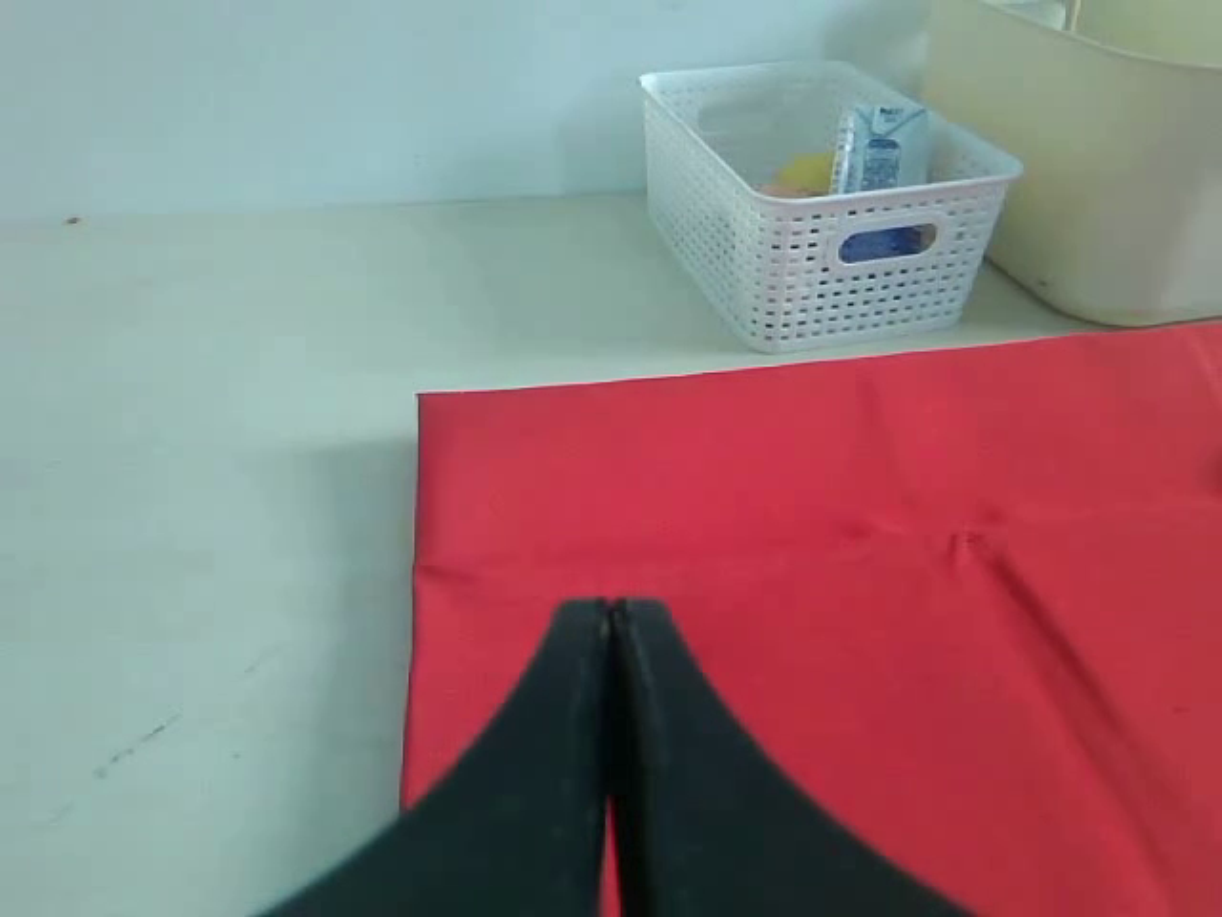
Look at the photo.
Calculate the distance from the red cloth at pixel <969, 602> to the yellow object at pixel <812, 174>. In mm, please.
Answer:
307
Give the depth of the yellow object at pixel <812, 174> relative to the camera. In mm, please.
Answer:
568
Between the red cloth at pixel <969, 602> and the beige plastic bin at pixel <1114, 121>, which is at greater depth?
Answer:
beige plastic bin
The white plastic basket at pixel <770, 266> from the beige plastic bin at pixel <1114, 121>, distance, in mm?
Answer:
175
